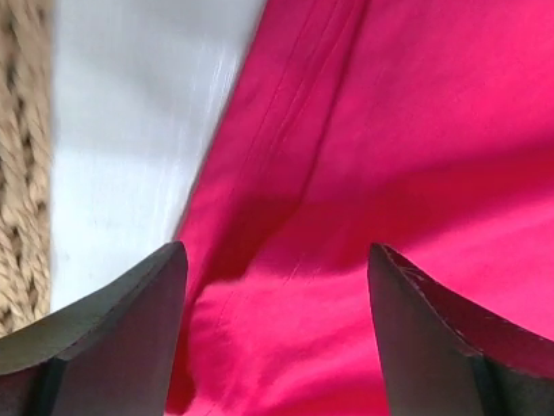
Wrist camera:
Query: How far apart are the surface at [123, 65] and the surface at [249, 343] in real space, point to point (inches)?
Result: roughly 5.0in
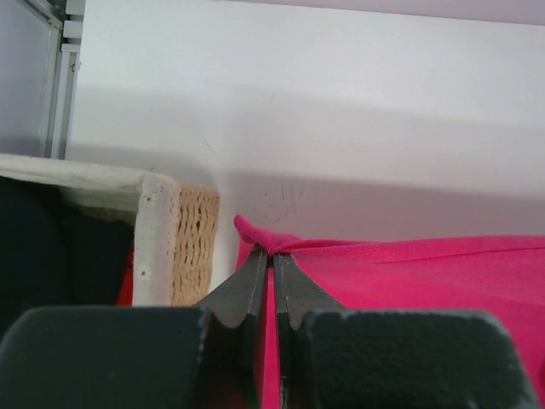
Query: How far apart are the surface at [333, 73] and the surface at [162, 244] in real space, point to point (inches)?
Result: roughly 11.3in
